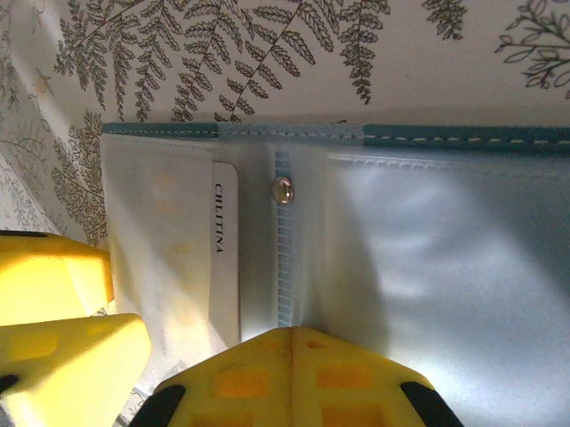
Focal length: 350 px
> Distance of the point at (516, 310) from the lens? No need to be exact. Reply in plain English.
Roughly 6 centimetres from the viewpoint.
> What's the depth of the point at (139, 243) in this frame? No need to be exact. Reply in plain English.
Depth: 12 centimetres.
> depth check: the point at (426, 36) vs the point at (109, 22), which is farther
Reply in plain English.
The farther one is the point at (109, 22).
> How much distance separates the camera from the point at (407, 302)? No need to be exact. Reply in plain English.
7 centimetres or so.
